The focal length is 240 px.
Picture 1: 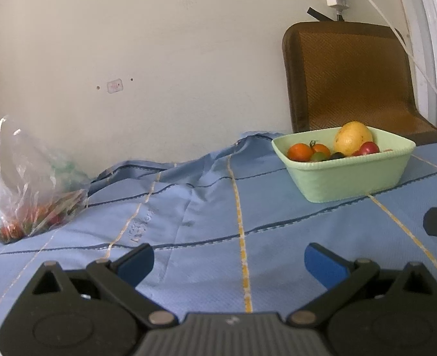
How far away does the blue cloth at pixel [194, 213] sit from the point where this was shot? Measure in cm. 29.8
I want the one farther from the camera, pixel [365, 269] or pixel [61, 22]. pixel [61, 22]
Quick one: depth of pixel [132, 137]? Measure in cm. 47.4
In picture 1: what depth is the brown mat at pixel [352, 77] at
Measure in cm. 42.4
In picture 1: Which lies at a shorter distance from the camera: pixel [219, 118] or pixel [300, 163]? pixel [300, 163]
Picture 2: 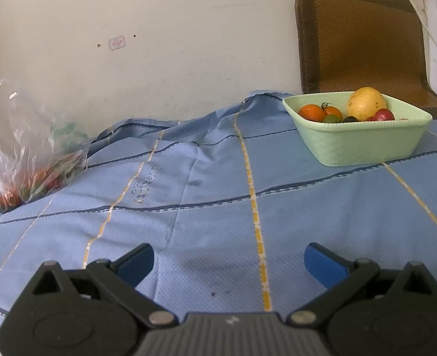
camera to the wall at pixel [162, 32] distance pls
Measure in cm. 38.0
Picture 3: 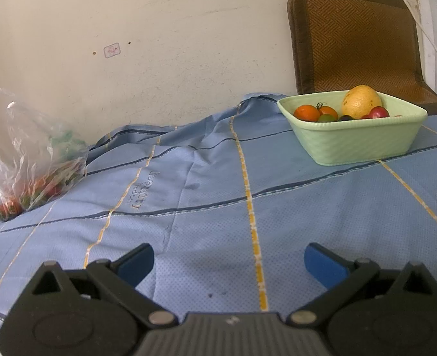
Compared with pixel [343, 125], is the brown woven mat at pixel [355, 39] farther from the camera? Yes
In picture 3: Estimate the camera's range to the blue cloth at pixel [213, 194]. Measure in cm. 24.3
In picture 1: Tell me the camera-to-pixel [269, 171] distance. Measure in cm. 38.6
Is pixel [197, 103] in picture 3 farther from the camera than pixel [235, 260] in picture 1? Yes
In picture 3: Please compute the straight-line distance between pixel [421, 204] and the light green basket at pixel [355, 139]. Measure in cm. 9.3
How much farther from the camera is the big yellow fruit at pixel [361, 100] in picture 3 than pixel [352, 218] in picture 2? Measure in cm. 10.9
